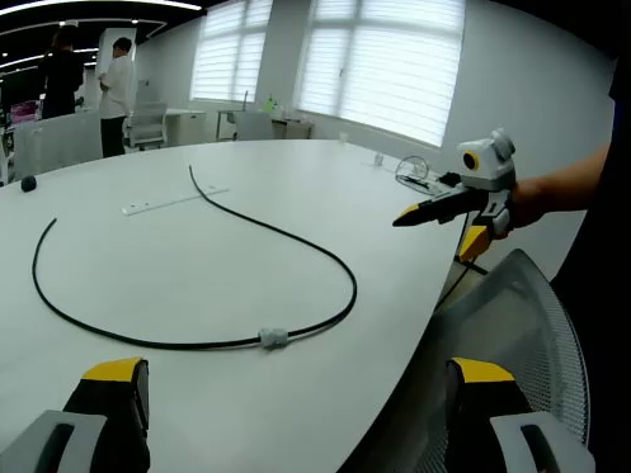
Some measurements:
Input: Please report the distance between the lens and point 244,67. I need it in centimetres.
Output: ~352.9 cm
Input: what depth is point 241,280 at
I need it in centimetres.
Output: ~38.8 cm
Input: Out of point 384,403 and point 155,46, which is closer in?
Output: Point 384,403
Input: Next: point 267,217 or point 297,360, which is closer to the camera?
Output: Point 297,360
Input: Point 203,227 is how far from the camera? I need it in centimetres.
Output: ~50.0 cm
